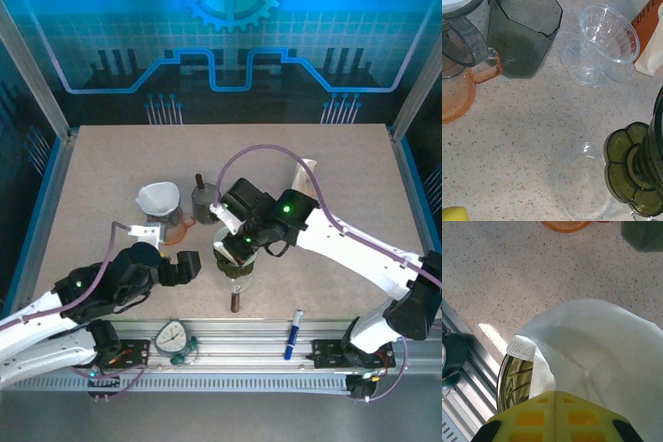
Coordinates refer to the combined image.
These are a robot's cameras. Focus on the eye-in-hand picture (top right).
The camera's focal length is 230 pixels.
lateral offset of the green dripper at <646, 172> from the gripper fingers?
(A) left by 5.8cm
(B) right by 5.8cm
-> (B)
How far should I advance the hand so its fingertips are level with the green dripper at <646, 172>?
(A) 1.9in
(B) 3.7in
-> (B)
